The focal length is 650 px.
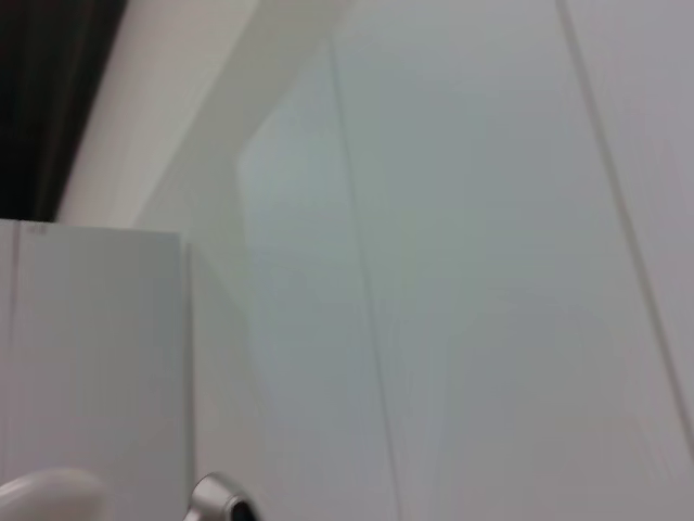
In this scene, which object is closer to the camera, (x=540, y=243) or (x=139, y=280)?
(x=540, y=243)

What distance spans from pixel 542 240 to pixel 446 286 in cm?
13.3

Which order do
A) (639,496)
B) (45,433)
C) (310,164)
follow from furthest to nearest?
(45,433) → (310,164) → (639,496)

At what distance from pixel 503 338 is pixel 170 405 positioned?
99.4 centimetres

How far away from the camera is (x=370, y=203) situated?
81.8 cm

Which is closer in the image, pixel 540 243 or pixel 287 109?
pixel 540 243

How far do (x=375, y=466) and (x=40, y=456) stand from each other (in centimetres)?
84.9

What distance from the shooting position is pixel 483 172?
2.124 feet

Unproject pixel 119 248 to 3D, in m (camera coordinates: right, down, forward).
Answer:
(-0.534, -0.033, 1.503)

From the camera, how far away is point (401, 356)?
74.4 centimetres

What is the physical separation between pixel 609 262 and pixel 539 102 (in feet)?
0.528

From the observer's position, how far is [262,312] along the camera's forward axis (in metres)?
1.092

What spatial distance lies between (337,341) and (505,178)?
1.148 feet

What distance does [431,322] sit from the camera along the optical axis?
2.309 ft

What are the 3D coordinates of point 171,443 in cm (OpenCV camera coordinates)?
(-38.5, 38.2, 139.5)

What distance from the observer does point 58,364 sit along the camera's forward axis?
137.4cm

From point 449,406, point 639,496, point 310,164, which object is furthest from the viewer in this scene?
point 310,164

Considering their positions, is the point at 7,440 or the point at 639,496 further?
the point at 7,440

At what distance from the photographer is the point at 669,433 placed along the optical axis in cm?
48.6

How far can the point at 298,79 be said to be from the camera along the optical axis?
3.334 ft

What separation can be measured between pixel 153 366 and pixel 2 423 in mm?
301

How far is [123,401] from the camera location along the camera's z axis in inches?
54.85

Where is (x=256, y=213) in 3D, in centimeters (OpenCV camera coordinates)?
(-17.0, -8.5, 113.7)
